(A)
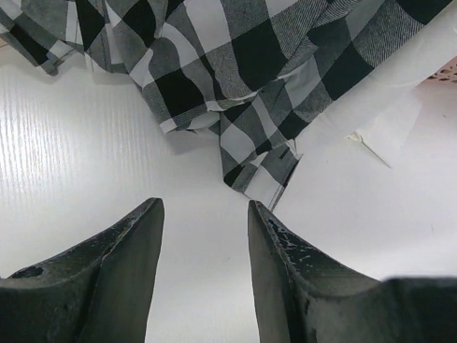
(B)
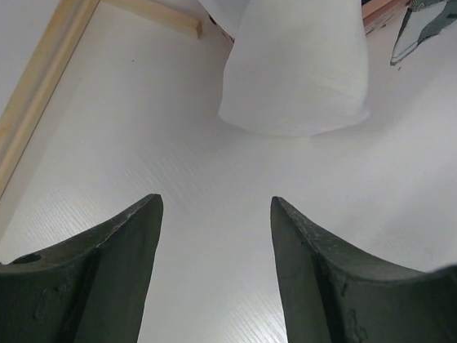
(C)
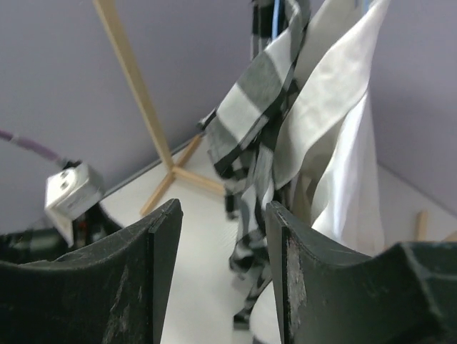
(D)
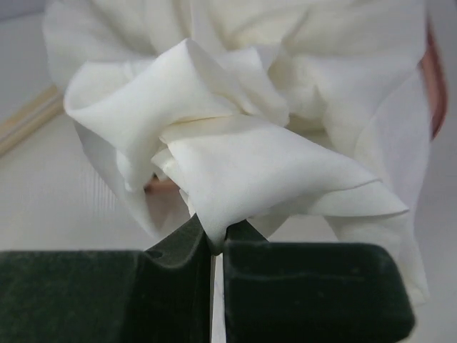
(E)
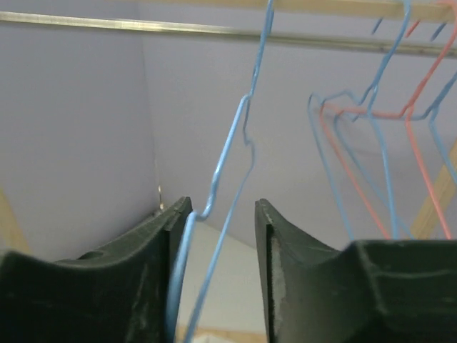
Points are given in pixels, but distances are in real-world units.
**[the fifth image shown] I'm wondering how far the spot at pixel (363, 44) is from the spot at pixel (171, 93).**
About 20.5 inches.

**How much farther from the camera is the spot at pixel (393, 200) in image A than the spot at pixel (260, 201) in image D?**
14.2 inches.

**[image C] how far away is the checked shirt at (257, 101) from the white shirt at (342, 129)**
About 2.8 inches.

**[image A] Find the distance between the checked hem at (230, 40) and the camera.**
About 9.2 inches.

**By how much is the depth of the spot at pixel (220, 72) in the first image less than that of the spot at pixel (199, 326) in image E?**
12.8 inches.

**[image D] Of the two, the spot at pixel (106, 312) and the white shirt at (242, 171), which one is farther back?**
The white shirt at (242, 171).

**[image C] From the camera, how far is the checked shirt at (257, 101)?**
About 9.2 inches.

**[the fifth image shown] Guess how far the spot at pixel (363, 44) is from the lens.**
About 10.0 inches.

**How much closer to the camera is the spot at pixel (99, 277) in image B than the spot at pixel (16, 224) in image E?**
13.7 inches.

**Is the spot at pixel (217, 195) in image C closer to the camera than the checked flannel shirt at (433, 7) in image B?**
No.

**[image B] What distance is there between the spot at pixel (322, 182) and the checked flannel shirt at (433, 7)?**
About 7.4 inches.

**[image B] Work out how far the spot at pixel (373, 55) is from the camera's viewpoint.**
About 14.2 inches.

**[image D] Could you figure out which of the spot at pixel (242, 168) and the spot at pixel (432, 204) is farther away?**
The spot at pixel (432, 204).

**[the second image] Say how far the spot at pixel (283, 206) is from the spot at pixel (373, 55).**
About 12.3 inches.

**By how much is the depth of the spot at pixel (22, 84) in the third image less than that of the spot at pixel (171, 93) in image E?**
7.8 inches.

